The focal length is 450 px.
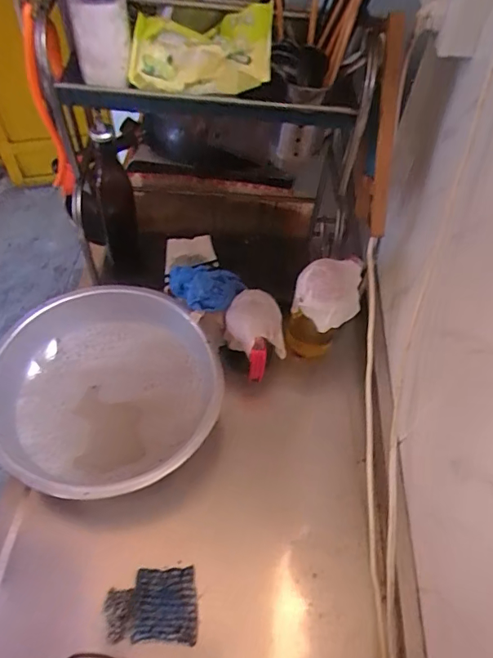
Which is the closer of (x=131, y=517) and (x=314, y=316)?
(x=314, y=316)

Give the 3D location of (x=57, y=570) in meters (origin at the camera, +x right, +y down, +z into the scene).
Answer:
(-0.323, 0.413, 0.772)

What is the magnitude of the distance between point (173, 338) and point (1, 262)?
149.2cm

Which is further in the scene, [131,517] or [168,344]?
[131,517]

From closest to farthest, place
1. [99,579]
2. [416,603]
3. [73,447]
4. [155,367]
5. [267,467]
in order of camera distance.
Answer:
[416,603] → [73,447] → [155,367] → [99,579] → [267,467]

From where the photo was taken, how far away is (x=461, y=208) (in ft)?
1.76

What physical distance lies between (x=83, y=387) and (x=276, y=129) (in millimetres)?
462

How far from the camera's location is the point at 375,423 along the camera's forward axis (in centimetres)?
81.7

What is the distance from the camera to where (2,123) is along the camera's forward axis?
6.074ft

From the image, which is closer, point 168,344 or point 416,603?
point 416,603

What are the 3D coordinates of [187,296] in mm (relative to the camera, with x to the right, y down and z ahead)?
(-90, -50, 699)

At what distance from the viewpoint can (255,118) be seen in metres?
0.59

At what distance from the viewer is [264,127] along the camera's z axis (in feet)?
2.00

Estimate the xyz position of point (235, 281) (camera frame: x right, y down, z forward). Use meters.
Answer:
(-0.017, -0.075, 0.728)

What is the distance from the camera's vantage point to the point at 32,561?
770 mm

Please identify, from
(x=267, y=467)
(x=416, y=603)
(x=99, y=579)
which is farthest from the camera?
(x=267, y=467)

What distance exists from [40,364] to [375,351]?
1.821ft

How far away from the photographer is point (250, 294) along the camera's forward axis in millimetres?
693

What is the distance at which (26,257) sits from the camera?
6.170 feet

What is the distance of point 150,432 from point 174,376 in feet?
0.30

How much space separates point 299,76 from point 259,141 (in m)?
0.12

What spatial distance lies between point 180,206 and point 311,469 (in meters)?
0.58

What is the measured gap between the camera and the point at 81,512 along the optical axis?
816 mm
